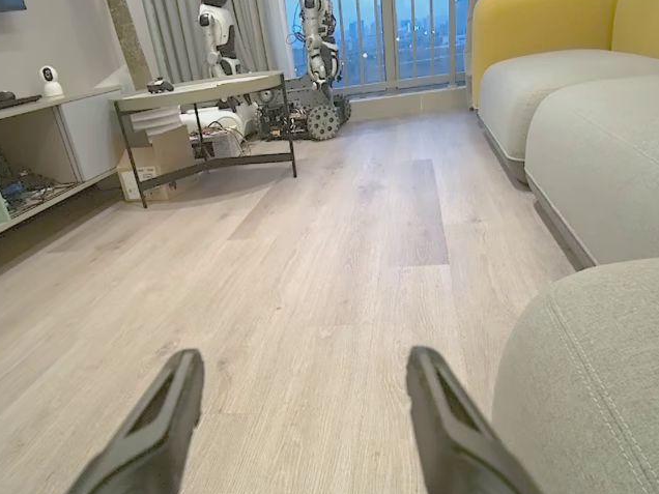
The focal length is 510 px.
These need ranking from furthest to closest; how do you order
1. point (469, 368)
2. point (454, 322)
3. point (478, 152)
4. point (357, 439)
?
point (478, 152)
point (454, 322)
point (469, 368)
point (357, 439)

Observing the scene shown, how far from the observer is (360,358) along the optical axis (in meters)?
1.04

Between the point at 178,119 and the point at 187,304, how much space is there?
1.40m

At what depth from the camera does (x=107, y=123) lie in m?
2.31

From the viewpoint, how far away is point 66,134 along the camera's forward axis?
208.8 centimetres

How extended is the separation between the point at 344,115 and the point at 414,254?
2.25 m

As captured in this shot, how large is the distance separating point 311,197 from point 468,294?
104.2cm

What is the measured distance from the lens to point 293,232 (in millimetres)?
1776

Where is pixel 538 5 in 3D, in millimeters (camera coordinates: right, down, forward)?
(1001, -1156, 2623)

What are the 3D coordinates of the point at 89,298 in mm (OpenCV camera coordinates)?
(-699, 153, 1474)

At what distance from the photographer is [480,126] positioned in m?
2.95

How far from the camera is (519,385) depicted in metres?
0.47

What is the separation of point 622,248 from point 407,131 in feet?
7.66

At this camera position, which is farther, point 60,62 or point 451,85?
point 451,85

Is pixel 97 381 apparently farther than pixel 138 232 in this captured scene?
No

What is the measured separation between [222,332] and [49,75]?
196.4cm

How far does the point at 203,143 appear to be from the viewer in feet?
9.28

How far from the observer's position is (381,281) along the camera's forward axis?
4.431 ft

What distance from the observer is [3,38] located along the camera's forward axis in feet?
7.39

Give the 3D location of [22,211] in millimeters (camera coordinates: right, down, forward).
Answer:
(-1117, -127, 1839)

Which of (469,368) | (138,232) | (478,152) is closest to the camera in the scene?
(469,368)

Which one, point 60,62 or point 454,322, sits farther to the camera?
point 60,62

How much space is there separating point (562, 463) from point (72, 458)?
81.2 centimetres
